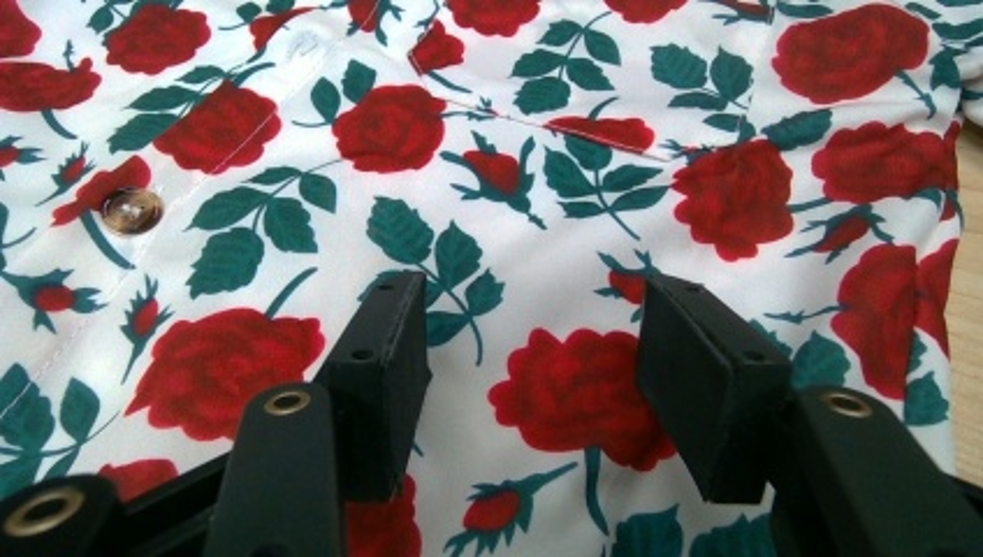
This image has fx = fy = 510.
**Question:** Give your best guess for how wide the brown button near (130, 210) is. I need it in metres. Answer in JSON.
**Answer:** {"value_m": 0.018}

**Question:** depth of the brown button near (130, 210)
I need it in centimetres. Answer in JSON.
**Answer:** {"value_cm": 15.2}

